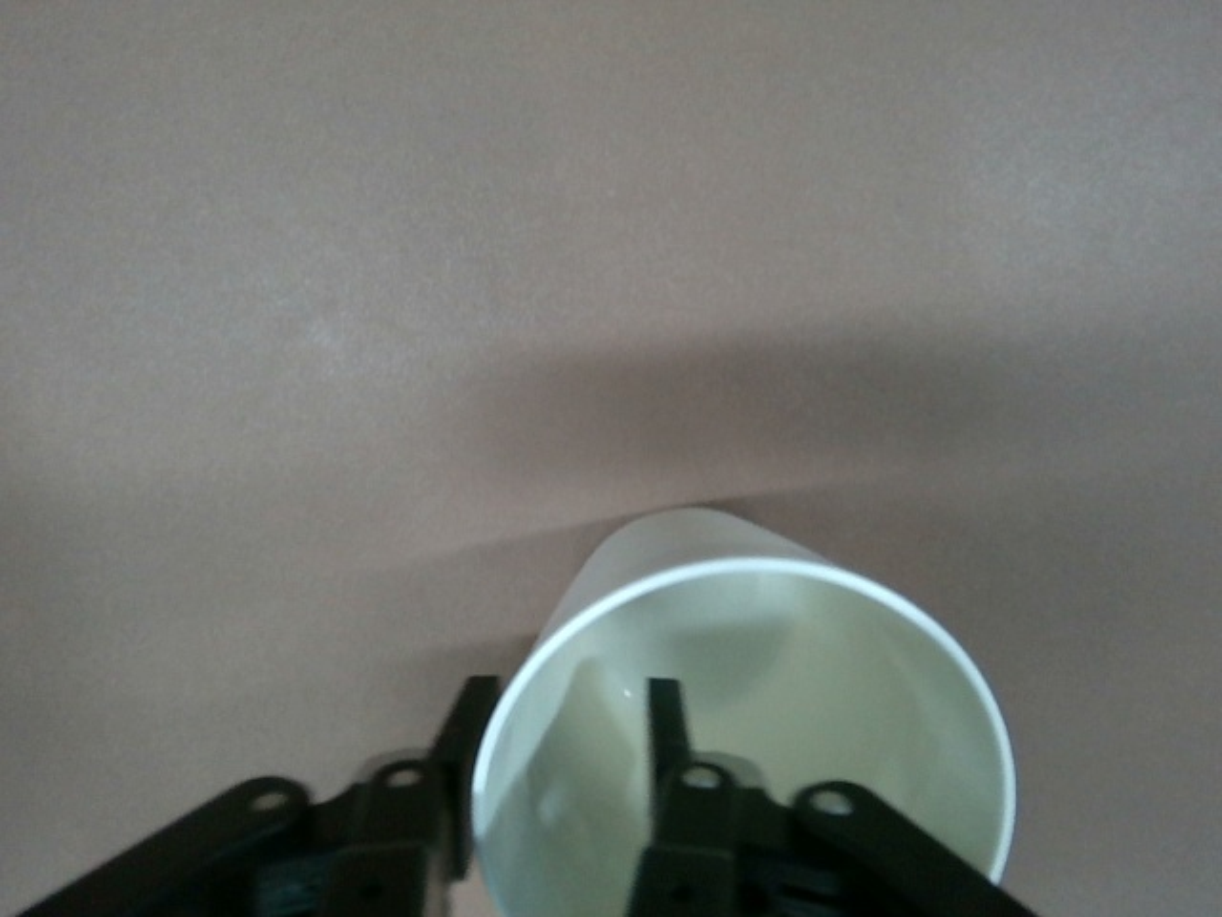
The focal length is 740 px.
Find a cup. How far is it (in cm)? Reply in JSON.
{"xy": [816, 677], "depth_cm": 17.1}
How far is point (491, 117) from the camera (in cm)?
16.7
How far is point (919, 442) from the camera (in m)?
0.179
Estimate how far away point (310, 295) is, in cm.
17.2
